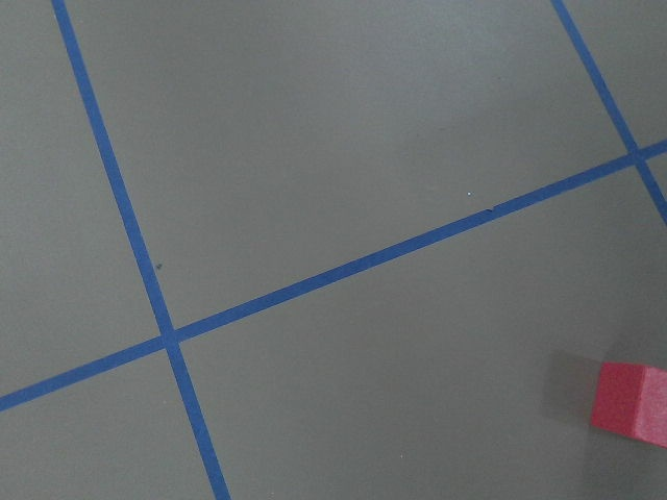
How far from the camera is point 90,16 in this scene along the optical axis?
408 millimetres

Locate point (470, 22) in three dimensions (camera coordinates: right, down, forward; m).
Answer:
(0.119, -0.199, 0.418)

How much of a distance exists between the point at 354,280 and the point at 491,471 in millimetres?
174

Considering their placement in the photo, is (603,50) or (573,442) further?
(603,50)

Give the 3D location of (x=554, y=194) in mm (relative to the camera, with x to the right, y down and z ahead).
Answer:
(181, -47, 396)

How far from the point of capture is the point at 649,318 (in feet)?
1.251

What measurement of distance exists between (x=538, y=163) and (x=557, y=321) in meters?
0.130

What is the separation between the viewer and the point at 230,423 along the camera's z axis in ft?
1.178

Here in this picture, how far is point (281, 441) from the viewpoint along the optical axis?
1.175 feet

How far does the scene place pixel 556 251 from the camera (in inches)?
15.27

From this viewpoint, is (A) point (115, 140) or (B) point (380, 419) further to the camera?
(A) point (115, 140)

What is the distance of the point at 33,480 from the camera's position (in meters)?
0.348

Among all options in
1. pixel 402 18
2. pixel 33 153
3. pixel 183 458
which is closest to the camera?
pixel 183 458

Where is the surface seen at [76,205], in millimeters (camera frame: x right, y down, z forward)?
(-203, -37, 381)

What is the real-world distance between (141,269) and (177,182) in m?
0.074

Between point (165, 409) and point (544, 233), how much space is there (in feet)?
1.065

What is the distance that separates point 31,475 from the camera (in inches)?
13.72

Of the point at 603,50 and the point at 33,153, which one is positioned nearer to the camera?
the point at 33,153

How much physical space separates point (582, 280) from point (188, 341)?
1.023ft

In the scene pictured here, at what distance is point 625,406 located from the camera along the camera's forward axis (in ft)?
1.117

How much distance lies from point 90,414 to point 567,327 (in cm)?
36.8

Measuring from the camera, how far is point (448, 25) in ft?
1.368

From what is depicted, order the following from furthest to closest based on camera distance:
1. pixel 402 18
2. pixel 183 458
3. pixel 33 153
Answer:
pixel 402 18
pixel 33 153
pixel 183 458
